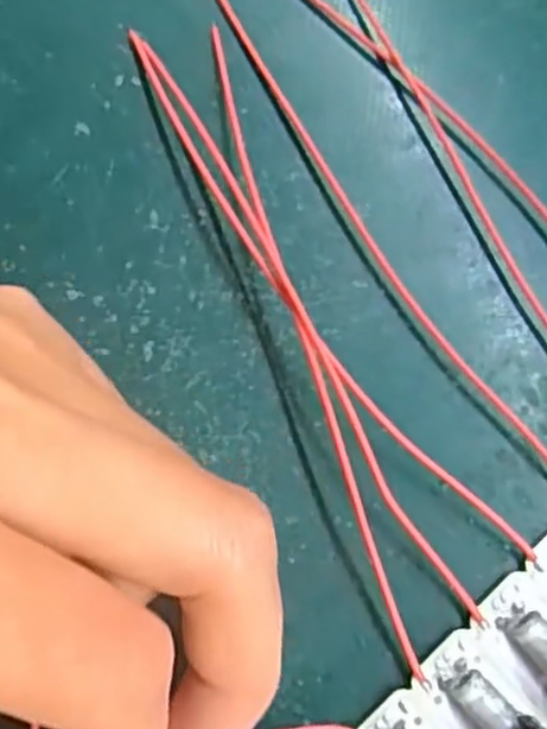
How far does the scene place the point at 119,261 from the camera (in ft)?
0.555

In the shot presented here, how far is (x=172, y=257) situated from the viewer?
17.1 cm

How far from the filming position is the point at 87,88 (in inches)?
7.06

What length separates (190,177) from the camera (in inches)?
6.85

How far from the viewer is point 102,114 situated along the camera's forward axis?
17.8 cm

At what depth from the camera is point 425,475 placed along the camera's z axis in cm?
16.1

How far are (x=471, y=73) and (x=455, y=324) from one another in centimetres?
6.0

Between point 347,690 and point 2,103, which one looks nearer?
point 347,690

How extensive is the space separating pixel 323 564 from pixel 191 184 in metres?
0.082

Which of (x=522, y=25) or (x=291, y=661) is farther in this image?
(x=522, y=25)

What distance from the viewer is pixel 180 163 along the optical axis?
17.5 centimetres

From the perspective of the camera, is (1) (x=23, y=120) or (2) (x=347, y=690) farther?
(1) (x=23, y=120)

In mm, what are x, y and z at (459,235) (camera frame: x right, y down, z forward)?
(40, -27, 172)

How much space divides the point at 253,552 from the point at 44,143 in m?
0.103

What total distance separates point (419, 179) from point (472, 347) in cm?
3.8

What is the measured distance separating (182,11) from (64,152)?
0.141ft

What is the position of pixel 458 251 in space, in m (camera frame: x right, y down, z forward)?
(0.039, -0.024, 0.172)

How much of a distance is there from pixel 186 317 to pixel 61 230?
32mm

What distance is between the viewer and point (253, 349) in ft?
0.545

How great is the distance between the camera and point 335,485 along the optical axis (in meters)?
0.160

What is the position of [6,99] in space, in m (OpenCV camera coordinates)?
(-0.058, -0.058, 0.180)
